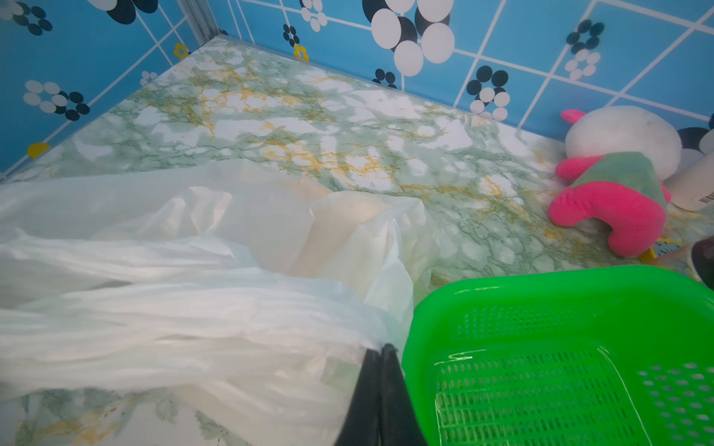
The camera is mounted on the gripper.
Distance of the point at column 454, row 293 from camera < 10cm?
No

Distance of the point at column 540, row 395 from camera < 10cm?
No

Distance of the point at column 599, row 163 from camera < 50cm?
Yes

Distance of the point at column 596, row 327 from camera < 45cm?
Yes

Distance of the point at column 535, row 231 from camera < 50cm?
Yes

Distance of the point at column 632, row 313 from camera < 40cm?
Yes

